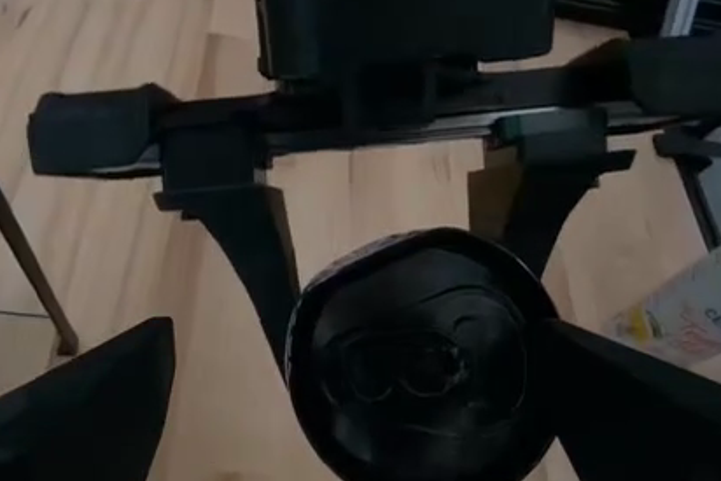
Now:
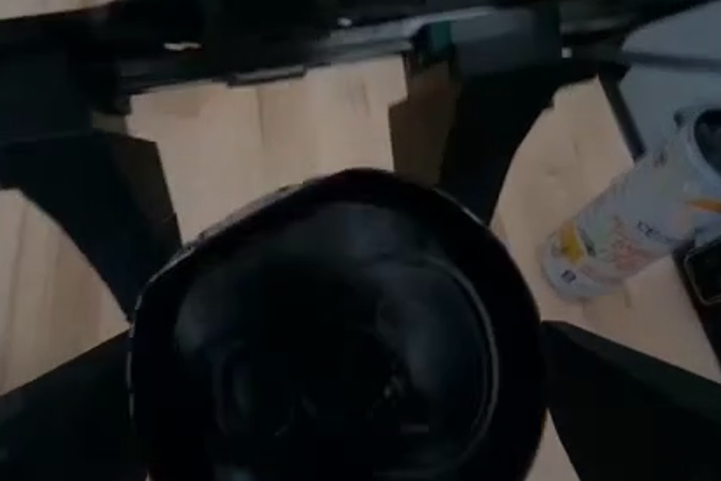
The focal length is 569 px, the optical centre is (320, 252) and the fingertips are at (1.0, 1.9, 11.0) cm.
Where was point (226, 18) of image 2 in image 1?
[359, 110]
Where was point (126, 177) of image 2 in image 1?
[274, 218]
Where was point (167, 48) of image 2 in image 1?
[309, 126]
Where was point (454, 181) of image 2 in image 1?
[513, 240]
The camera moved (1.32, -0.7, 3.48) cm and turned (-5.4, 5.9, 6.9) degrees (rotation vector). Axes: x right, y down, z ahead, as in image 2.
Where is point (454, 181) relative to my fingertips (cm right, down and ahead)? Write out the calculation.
In image 1: (513, 240)
Lens distortion: too large to triangulate
Depth by eye ~ 12.4 cm
Right of the camera = (x - centre x) * depth / focal length = (454 - 320) * 12.4 / 569 = 2.9 cm
Down from the camera = (y - centre y) * depth / focal length = (181 - 252) * 12.4 / 569 = -1.5 cm
Offset = (right, down, depth) - fingertips = (2.9, -1.5, 12.4) - (1.0, 1.9, 11.0) = (1.9, -3.4, 1.4) cm
Between the fingers? no
